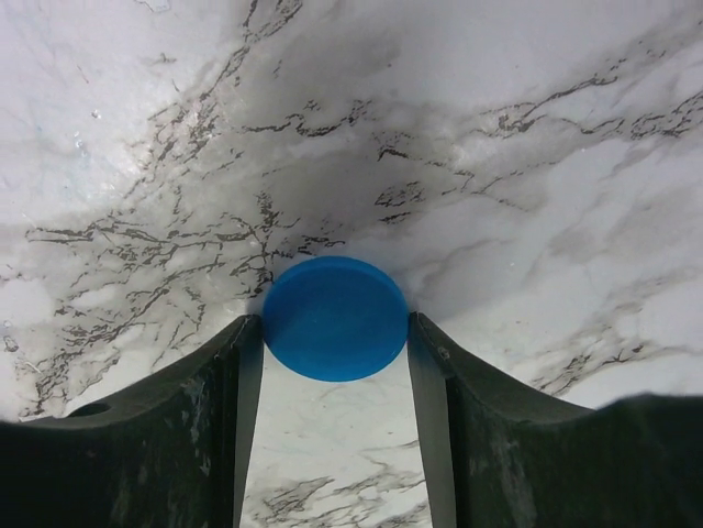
[request] What depth does the camera see the spot at [247, 238] at? Tell me briefly.
[reply] Somewhere near 13.5 cm.
[request] Tell me the distance from the viewpoint to the spot at [481, 391]. Tell me briefly.
[reply] Roughly 7.9 cm from the viewpoint.
[request] Let me know the depth of the spot at [207, 408]. Tell me briefly.
[reply] About 9.1 cm from the camera.
[request] Tell me if the spot at [142, 391] is farther away than the spot at [404, 408]. (yes/no)
[reply] No
